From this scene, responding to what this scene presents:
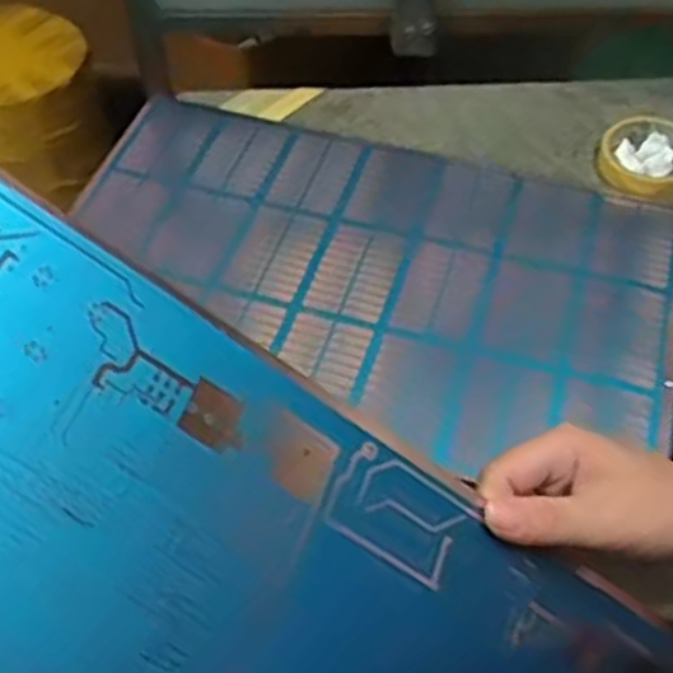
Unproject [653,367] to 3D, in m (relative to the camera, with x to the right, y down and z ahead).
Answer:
(0.241, 0.023, 0.721)

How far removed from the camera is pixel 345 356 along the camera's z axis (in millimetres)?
755

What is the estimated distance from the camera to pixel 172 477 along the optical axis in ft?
1.09

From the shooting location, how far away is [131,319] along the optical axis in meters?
0.34

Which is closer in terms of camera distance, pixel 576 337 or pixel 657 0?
pixel 576 337

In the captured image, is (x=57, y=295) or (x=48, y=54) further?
(x=48, y=54)

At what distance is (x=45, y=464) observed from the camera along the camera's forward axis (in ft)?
1.00

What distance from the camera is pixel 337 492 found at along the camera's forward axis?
1.198 ft

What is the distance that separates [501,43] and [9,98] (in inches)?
24.12

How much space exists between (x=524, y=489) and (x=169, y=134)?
0.57 metres

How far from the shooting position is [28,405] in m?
0.31

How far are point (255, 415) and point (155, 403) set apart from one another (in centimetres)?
3.9

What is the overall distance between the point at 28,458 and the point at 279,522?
93mm

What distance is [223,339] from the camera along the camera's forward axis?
0.35m

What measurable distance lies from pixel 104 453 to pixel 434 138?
0.63 m

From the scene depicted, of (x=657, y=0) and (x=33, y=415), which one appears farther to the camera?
(x=657, y=0)

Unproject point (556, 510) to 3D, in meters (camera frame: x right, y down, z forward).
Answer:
(0.093, 0.073, 0.403)

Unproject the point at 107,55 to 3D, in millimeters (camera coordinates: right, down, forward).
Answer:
(-373, -458, 1549)

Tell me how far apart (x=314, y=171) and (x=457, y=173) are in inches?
5.57

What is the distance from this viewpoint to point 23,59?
1.21m

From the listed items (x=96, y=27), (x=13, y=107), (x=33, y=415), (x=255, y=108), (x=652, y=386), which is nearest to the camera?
(x=33, y=415)

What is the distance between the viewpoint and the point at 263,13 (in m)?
0.89

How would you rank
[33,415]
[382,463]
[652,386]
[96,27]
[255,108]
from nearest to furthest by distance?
1. [33,415]
2. [382,463]
3. [652,386]
4. [255,108]
5. [96,27]
